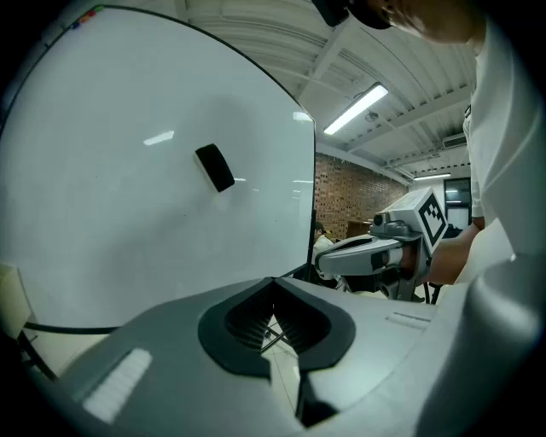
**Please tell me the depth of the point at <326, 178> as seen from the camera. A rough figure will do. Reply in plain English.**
Around 2.7 m.

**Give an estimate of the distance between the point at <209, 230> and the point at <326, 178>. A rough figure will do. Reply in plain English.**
About 2.9 m.

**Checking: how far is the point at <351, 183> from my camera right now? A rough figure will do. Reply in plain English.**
Around 2.9 m.

